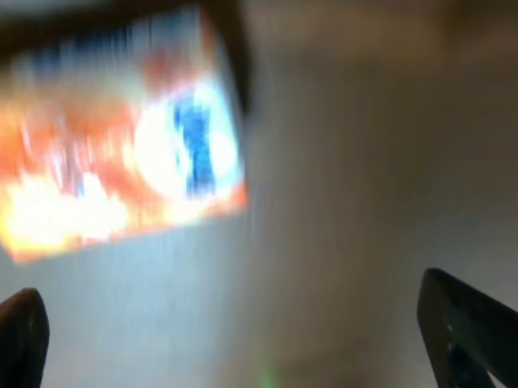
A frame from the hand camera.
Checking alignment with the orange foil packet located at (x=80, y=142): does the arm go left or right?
left
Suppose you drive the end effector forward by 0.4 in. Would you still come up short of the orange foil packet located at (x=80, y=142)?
yes
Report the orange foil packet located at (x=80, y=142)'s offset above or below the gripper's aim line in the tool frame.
up by 1.3 in
